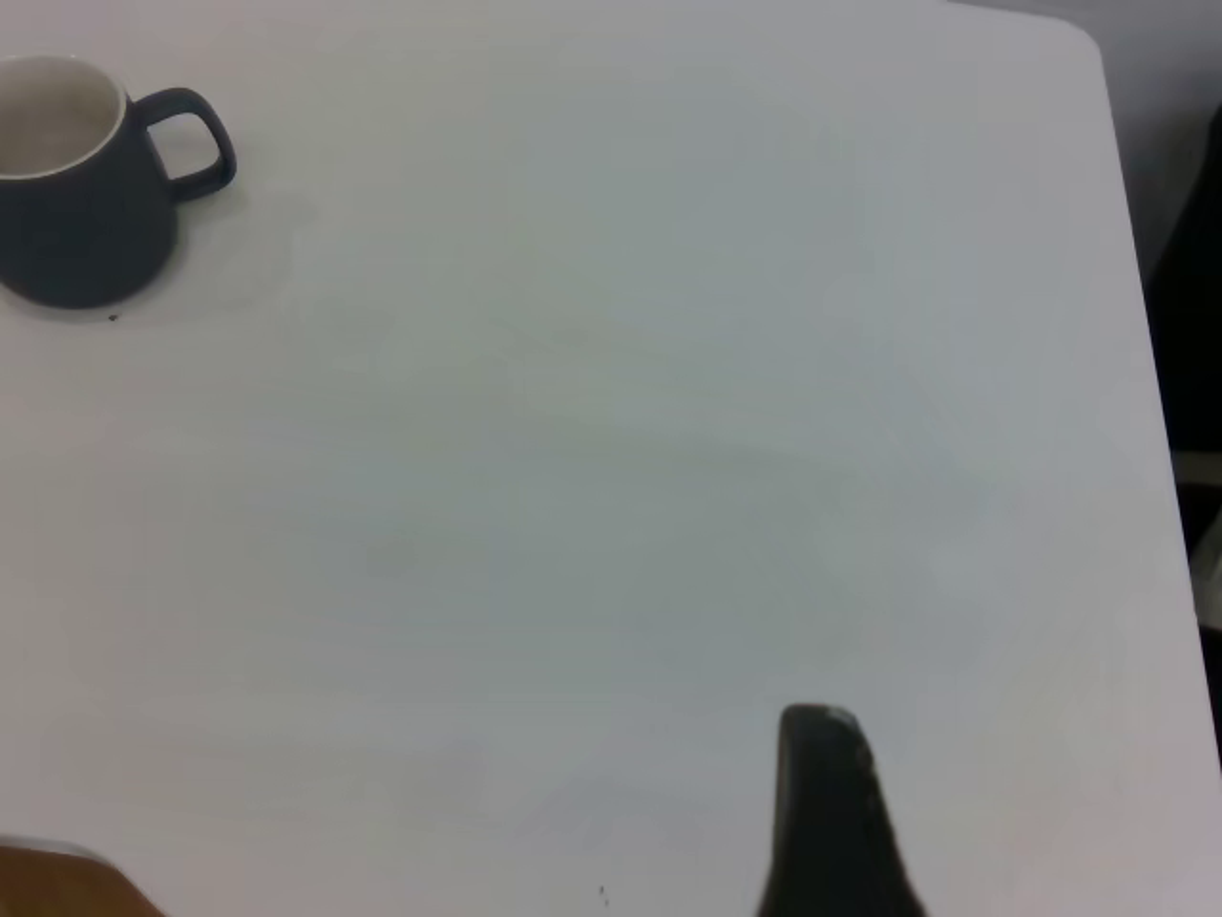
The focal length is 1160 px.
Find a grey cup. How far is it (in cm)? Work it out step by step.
Position in the image: (79, 209)
Edge pixels: (118, 85), (118, 302)
Span in the image = 302 - 85 = 217 px
True span ~ 10.2 cm
Distance = focal length * true span / span in the image = 1160 * 10.2 / 217 = 54.5 cm
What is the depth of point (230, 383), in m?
0.544
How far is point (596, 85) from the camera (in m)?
0.660
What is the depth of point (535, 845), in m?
0.452
